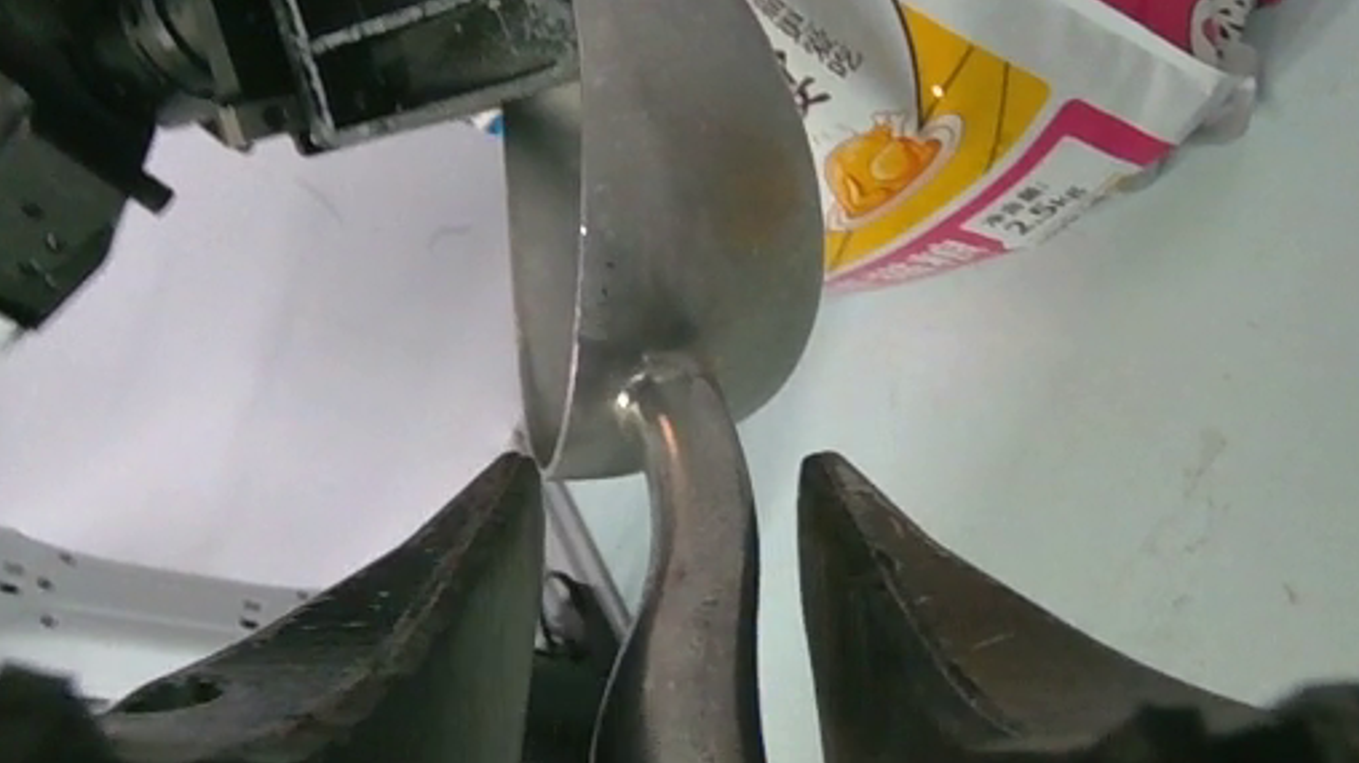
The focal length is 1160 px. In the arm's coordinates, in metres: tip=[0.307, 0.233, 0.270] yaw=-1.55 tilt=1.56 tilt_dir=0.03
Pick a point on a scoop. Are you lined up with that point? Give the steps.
Scoop: at (694, 161)
Going straight down, the gripper lands at: (703, 487)
Gap right in the picture ~ 0.006 m
Gap up in the picture ~ 0.055 m
Picture right, in the arm's axes = (cos(yaw), sin(yaw)) = (cos(-1.55), sin(-1.55)) = (0.021, -1.000)
Picture up, in the arm's axes = (-sin(yaw), cos(yaw)) = (1.000, 0.021)
Move = gap right * picture right + gap up * picture up = 0.006 * (0.021, -1.000) + 0.055 * (1.000, 0.021) = (0.055, -0.005) m
New position = tip + move = (0.307, 0.233) + (0.055, -0.005) = (0.362, 0.228) m
Distance to move = sqrt(0.055**2 + (-0.005)**2) = 0.055 m
Lined up (within 0.02 m)? 0.055 >= 0.02, so no
